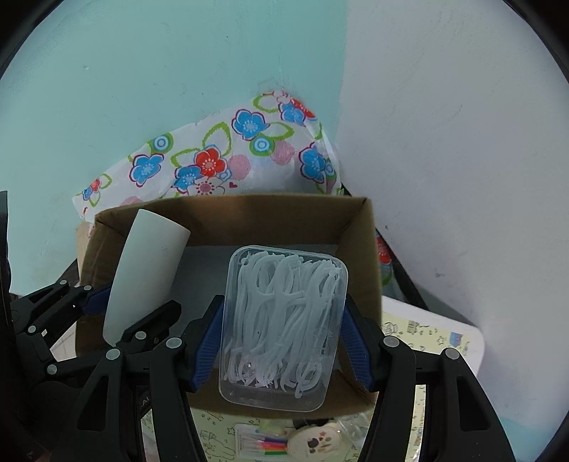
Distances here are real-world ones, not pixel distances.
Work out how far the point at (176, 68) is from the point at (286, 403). 52.3cm
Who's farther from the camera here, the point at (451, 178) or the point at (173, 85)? The point at (173, 85)
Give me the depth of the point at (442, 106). 13.2cm
